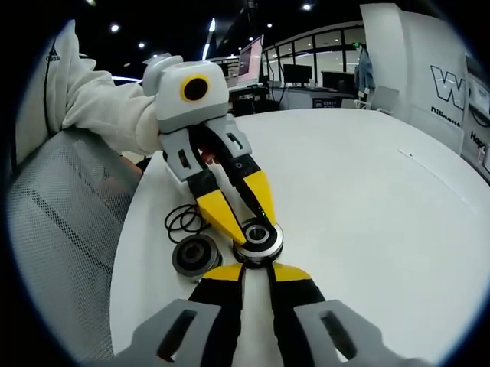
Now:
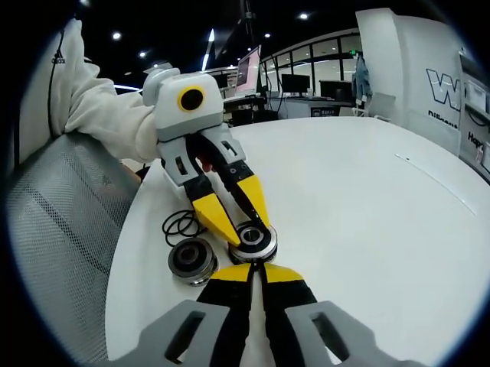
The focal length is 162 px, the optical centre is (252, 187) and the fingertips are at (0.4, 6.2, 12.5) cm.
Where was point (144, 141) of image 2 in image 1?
[145, 133]
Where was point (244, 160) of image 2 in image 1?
[250, 154]
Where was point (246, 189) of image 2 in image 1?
[252, 186]
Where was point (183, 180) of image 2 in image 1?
[186, 175]
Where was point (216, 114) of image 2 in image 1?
[221, 104]
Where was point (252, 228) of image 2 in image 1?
[257, 226]
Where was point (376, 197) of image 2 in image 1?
[380, 194]
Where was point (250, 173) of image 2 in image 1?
[257, 168]
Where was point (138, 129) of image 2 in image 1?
[138, 120]
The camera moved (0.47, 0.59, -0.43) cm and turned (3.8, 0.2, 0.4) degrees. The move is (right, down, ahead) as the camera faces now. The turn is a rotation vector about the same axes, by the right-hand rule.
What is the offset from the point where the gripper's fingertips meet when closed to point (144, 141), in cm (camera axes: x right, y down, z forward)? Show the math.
Same point in image 1: (145, 133)
Lens distortion: too large to triangulate
Depth ≈ 19.0 cm
Right of the camera ≈ -15.8 cm
Down from the camera ≈ -6.7 cm
Offset = (right, down, depth) − fingertips = (-15.8, -6.7, 19.0) − (0.4, 6.2, 12.5) = (-16.2, -12.9, 6.5) cm
If I closed now, would that point be between the fingertips? no
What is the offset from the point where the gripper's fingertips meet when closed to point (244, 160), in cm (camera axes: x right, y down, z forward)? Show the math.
Same point in image 1: (250, 154)
Lens distortion: small
Corrected for the turn = (250, 154) rotated by (-3.8, -0.2, -0.4) degrees = (249, 165)
Parallax in x = 249 − 244 = 5 px, too small to triangulate
Depth ≈ 16.0 cm
Right of the camera = (x − centre x) × depth ÷ focal length = (244 − 252) × 16.0 ÷ 162 = -0.8 cm
Down from the camera = (y − centre y) × depth ÷ focal length = (160 − 187) × 16.0 ÷ 162 = -2.7 cm
Offset = (right, down, depth) − fingertips = (-0.8, -2.7, 16.0) − (0.4, 6.2, 12.5) = (-1.2, -8.9, 3.5) cm
If I closed now, would that point be between the fingertips? no
